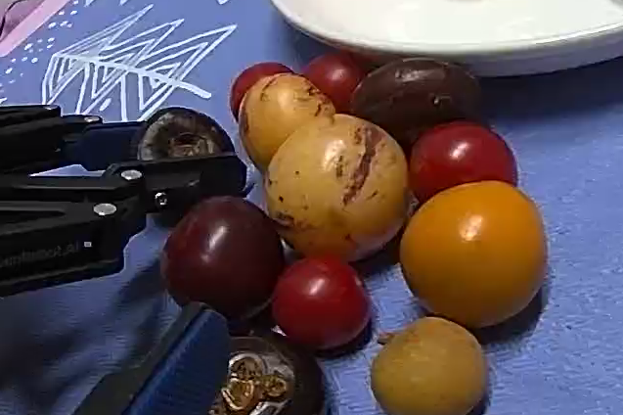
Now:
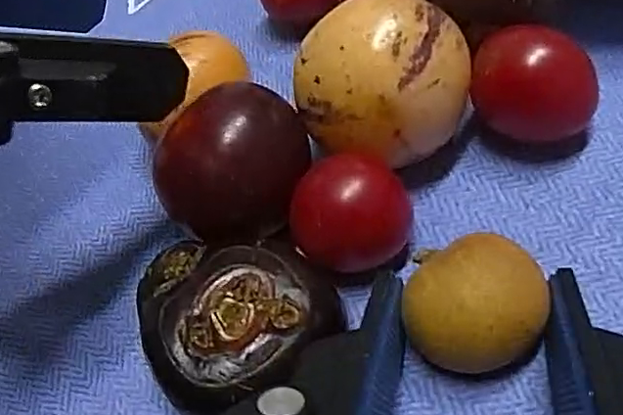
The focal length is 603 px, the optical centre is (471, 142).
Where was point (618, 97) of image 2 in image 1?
[542, 170]
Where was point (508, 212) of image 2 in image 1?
hidden
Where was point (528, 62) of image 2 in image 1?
[453, 157]
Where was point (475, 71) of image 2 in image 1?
[412, 171]
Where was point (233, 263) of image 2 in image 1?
[234, 350]
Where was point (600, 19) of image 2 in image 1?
[525, 96]
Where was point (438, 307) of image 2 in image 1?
[390, 375]
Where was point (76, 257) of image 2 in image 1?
[112, 359]
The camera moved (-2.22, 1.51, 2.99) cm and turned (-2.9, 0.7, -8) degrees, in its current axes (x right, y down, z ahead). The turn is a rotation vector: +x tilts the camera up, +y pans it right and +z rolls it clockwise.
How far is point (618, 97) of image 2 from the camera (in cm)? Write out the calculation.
In image 1: (542, 170)
Lens distortion: small
Corrected for the turn = (542, 170) rotated by (2.9, -0.7, 8) degrees = (532, 149)
Parallax in x = 532 − 618 = -86 px
Pixels from centre = 532 − 471 = 61 px
Depth = (focal length × move right − pixels from centre × move ahead) / parallax = (603 × (-2.22) − 61 × 2.99) / (-86) = (-1338.66 − 182.39) / (-86) = -1521.05 / (-86) = 17.7 cm
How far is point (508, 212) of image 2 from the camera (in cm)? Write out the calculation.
In image 1: hidden, so can't triangulate
Estimated depth ≈ 14.7 cm
